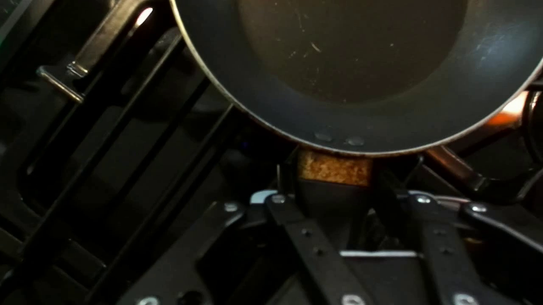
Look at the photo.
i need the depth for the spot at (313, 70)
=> 18 centimetres
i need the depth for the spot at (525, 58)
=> 15 centimetres
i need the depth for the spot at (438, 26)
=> 18 centimetres
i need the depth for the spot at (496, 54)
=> 16 centimetres
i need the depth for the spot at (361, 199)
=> 16 centimetres
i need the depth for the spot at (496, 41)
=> 16 centimetres
